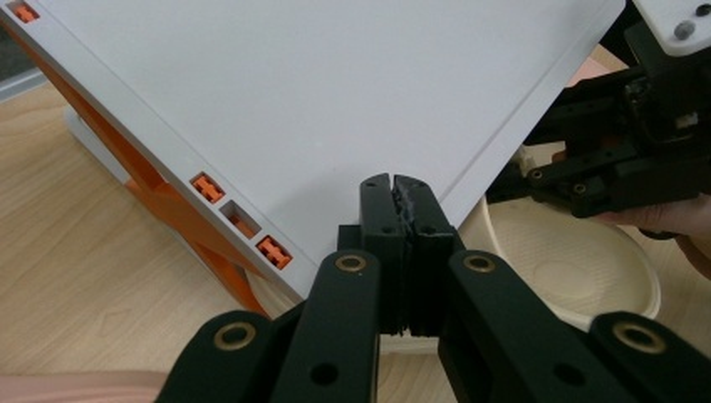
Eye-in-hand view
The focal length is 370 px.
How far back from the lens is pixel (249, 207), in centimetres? I'd say 10.2 centimetres.
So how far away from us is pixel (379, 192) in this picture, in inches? Maybe 3.7 inches.
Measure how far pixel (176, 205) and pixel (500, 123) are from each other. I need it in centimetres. Close to 13.3 centimetres.
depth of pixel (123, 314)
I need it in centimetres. Somewhere near 23.4 centimetres.
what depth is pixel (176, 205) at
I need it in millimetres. Maybe 149 millimetres.
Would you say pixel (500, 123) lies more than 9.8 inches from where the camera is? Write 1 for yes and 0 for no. 0
